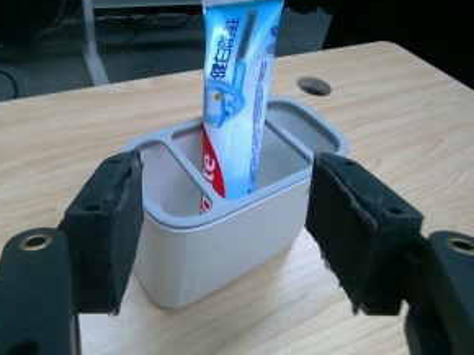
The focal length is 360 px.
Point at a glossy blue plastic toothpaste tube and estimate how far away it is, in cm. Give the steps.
Position in the image: (242, 15)
Opposite edges: (205, 92), (268, 92)
Size in pixels = 268 − 205 = 63 px
True size ≈ 4.2 cm
Depth = focal length × true size / size in pixels = 360 × 4.2 / 63 = 24.0 cm
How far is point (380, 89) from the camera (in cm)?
51.8
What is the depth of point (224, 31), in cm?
23.1
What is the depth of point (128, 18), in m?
2.023
